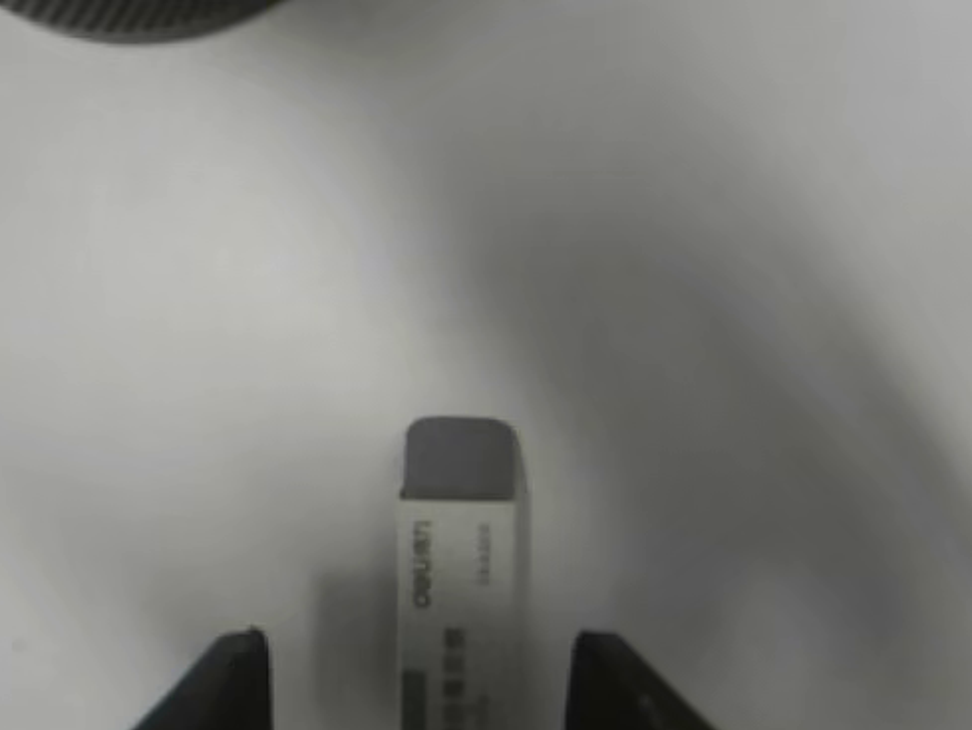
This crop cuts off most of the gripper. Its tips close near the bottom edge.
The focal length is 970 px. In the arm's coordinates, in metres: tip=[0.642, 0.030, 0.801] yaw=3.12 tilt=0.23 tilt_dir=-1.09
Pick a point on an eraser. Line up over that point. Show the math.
Eraser: pixel (456, 669)
Spot straight below the gripper: (433, 663)
Gap right in the image ≈ 0.003 m
Gap up in the image ≈ 0.000 m
Image right, in the arm's axes = (cos(yaw), sin(yaw)) = (cos(3.12), sin(3.12)) = (-1.000, 0.022)
Image up, in the arm's axes = (-sin(yaw), cos(yaw)) = (-0.022, -1.000)
Move = gap right × image right + gap up × image up = 0.003 × (-1.000, 0.022) + 0.000 × (-0.022, -1.000) = (-0.003, 0.000) m
Target = tip + move = (0.642, 0.030) + (-0.003, 0.000) = (0.639, 0.030) m
Distance to move = √((-0.003)² + 0.000²) = 0.003 m
Lined up already (within 0.02 m)? 0.003 < 0.02, so yes
